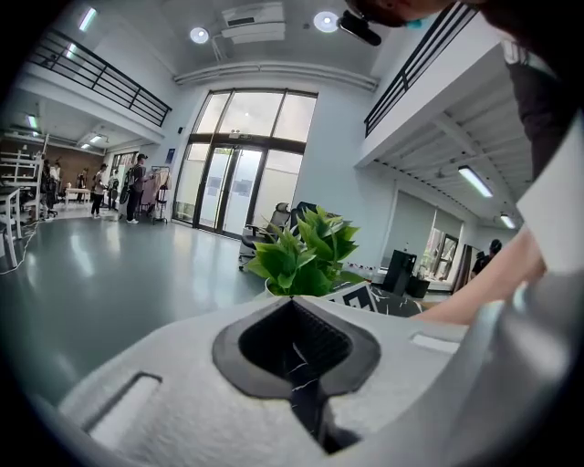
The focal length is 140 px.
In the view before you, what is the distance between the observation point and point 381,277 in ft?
9.729

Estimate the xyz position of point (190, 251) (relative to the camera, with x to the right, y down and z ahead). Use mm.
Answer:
(-1804, 351, 2108)

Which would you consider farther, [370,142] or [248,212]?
[248,212]

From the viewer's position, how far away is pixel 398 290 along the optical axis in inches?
98.09

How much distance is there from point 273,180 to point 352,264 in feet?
9.196

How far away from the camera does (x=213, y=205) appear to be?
11.057 ft

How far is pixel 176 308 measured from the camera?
3.195ft

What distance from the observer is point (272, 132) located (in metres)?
3.098

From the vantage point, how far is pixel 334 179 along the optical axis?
9.561 feet

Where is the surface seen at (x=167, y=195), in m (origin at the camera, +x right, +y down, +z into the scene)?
(-3.350, -0.968, 2.896)

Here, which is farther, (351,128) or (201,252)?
(351,128)

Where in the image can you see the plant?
(306, 255)

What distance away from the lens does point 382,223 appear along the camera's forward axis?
2.964 metres

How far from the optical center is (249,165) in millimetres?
3253

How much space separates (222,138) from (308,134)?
7.699 feet

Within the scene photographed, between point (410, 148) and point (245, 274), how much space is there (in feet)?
11.654

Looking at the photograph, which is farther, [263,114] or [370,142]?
[263,114]

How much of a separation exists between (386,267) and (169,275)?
4.387m
